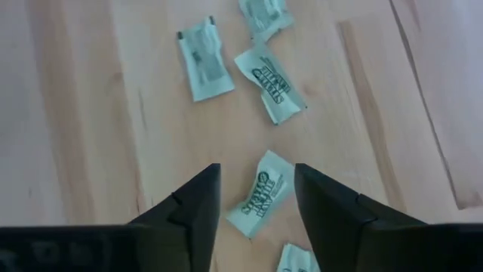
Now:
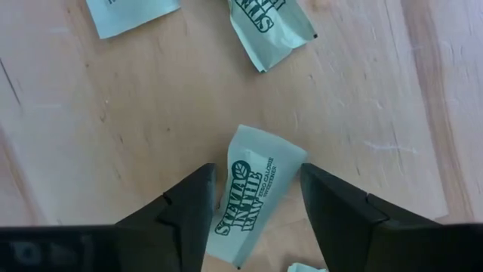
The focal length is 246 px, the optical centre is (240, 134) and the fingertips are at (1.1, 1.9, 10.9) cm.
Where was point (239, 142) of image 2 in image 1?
[265, 161]
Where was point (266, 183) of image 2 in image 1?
[276, 189]
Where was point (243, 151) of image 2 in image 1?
[266, 167]
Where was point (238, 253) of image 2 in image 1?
[251, 230]
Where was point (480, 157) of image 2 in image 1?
[412, 186]
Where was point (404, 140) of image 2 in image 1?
[362, 170]
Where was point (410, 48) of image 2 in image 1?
[363, 118]
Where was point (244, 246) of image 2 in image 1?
[256, 226]
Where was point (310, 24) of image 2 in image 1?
[303, 101]
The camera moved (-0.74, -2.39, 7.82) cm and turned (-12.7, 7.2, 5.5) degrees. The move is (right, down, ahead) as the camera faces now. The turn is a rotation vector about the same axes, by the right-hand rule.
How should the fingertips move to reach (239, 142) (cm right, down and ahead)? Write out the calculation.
In image 1: (265, 161)
Lens distortion: small
Corrected for the turn = (265, 161) rotated by (12.7, -7.2, -5.5) degrees = (234, 105)
Disparity in y = 105 - 142 = -37 px
Pixels from centre = 105 - 134 = -29 px
Depth = (focal length * move down - pixels from centre * move ahead) / disparity = (246 * (-2.39) - (-29) * 7.82) / (-37) = (-587.94 - (-226.78)) / (-37) = -361.16 / (-37) = 9.8 cm
Right of the camera = (x - centre x) * depth / focal length = (239 - 240) * 9.8 / 246 = 0.0 cm
Down from the camera = (y - centre y) * depth / focal length = (142 - 134) * 9.8 / 246 = 0.3 cm
Offset = (right, down, depth) - fingertips = (0.0, 0.3, 9.8) - (1.1, 1.9, 10.9) = (-1.1, -1.6, -1.1) cm
Between the fingers? no
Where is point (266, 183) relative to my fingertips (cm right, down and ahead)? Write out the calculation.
In image 1: (276, 189)
Lens distortion: small
Corrected for the turn = (276, 189) rotated by (12.7, -7.2, -5.5) degrees = (247, 131)
Disparity in y = 131 - 183 = -52 px
Pixels from centre = 131 - 134 = -3 px
Depth = (focal length * move down - pixels from centre * move ahead) / disparity = (246 * (-2.39) - (-3) * 7.82) / (-52) = (-587.94 - (-23.46)) / (-52) = -564.48 / (-52) = 10.9 cm
Right of the camera = (x - centre x) * depth / focal length = (266 - 240) * 10.9 / 246 = 1.2 cm
Down from the camera = (y - centre y) * depth / focal length = (183 - 134) * 10.9 / 246 = 2.2 cm
Offset = (right, down, depth) - fingertips = (1.2, 2.2, 10.9) - (1.1, 1.9, 10.9) = (0.1, 0.3, 0.0) cm
Between the fingers? yes
